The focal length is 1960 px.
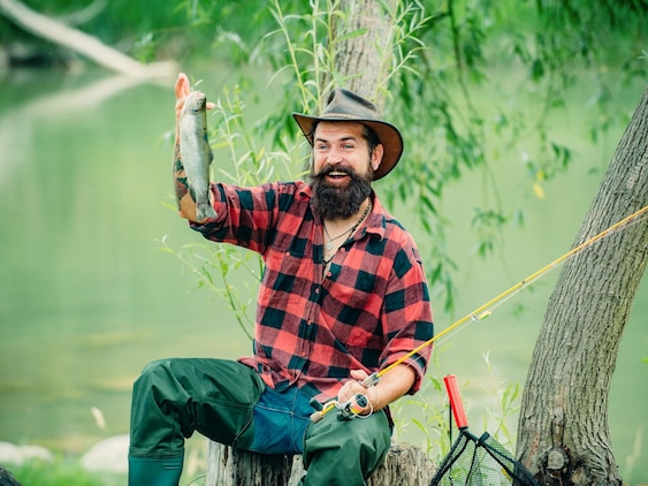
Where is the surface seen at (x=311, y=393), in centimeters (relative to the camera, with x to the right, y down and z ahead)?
(-4, 44, 574)

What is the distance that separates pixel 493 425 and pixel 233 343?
4.57 meters

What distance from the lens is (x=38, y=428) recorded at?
13.0 metres

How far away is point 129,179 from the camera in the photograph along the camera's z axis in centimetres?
2696

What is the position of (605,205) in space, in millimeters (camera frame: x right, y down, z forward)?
(907, -120, 6298)

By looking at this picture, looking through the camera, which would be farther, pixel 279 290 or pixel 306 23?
pixel 306 23

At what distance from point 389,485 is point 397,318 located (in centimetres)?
74

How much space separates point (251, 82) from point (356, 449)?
19.2ft

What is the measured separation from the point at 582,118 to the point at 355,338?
20.3 metres

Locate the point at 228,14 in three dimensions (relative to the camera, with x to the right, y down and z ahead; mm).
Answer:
(-548, -1310, 11228)

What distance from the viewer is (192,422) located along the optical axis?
5611 mm

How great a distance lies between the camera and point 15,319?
17.2 metres

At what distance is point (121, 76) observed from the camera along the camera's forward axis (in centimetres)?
4895

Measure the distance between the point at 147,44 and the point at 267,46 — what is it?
2.58ft

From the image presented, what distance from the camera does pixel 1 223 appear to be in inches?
886

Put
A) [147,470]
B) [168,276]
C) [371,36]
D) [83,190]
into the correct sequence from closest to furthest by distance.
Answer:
[147,470], [371,36], [168,276], [83,190]

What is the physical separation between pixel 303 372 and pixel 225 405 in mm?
274

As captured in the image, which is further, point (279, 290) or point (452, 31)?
point (452, 31)

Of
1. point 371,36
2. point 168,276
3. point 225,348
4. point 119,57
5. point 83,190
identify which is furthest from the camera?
point 119,57

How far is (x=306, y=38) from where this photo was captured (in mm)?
9047

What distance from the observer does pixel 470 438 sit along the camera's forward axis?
5.51 meters

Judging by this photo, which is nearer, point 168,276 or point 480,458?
point 480,458

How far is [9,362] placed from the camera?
1527 cm
